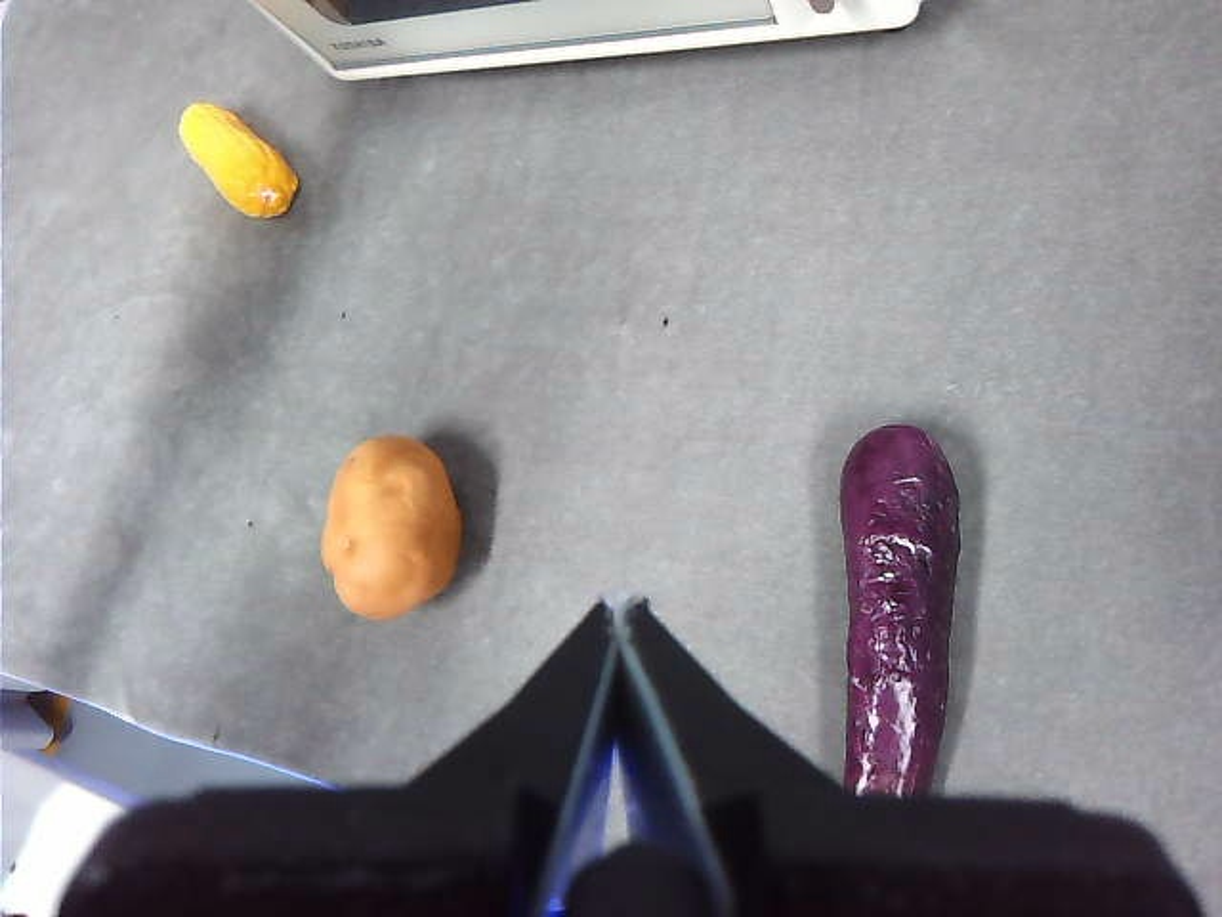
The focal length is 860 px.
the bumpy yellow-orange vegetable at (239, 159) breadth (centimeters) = 4
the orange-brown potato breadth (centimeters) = 7
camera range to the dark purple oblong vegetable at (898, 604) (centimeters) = 31
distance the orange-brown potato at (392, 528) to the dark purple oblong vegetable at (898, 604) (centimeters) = 23
